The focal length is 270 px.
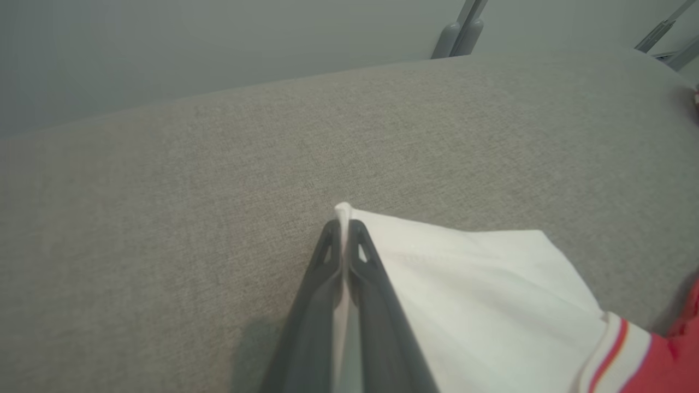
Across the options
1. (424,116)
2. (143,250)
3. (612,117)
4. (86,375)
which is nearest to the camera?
(86,375)

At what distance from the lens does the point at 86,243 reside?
10.1cm

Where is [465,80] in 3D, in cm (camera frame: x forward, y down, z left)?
(21.4, -10.4, -9.4)

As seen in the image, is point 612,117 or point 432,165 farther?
point 612,117

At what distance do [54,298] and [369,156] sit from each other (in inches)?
5.70

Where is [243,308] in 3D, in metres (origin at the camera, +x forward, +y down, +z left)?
(0.100, 0.038, 0.040)

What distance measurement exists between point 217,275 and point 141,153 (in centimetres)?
7.6

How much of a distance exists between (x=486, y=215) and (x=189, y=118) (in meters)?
0.17

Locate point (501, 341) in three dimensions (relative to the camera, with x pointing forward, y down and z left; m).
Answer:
(0.114, 0.057, -0.066)

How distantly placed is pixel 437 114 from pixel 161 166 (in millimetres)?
165

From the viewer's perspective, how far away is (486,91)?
210mm

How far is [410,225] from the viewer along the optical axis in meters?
0.13

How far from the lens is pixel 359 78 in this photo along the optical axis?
0.19m

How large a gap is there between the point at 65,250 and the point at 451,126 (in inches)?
8.15

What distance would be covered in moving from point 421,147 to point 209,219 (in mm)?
121

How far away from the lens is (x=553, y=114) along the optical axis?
212mm

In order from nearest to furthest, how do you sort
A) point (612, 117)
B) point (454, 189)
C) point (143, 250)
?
point (143, 250) < point (454, 189) < point (612, 117)

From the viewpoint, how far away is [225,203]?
120mm

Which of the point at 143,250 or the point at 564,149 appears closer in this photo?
the point at 143,250

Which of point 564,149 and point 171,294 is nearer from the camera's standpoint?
point 171,294

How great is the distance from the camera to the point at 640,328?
0.12 m

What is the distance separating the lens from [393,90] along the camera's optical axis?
19.0 cm

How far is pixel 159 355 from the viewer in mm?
88
